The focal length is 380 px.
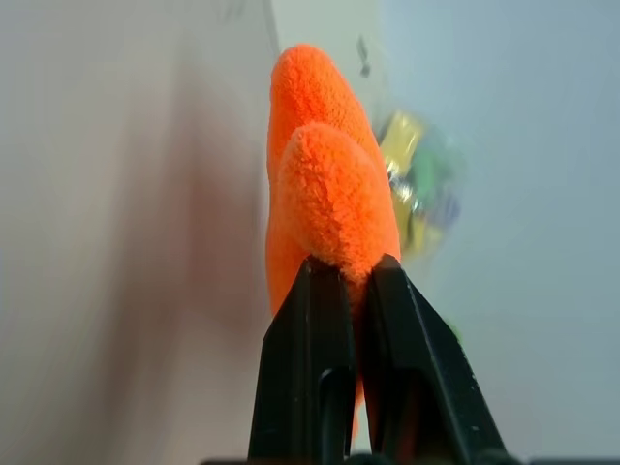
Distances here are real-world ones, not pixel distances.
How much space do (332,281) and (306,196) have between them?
0.02 meters

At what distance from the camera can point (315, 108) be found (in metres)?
0.10

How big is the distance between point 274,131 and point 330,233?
4.9 cm

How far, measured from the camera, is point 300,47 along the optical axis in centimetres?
11.4

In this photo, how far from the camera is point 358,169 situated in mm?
82

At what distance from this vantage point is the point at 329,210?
0.250 feet

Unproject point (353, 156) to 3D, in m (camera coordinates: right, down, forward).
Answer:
(0.009, -0.017, 0.083)

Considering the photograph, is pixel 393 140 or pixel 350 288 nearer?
pixel 350 288

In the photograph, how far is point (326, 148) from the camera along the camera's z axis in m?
0.08

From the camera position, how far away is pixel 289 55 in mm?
112

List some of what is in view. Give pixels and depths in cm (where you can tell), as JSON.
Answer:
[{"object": "toy", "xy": [324, 207], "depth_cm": 7.6}, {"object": "bag", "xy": [419, 189]}]

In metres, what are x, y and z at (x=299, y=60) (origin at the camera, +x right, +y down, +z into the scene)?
(-0.003, -0.050, 0.109)

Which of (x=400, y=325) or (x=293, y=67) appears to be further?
(x=293, y=67)

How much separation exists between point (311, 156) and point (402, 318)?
0.119ft

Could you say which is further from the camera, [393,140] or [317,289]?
[393,140]

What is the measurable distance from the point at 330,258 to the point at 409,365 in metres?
0.03

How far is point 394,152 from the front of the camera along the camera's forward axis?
375 mm

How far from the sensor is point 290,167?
81 mm
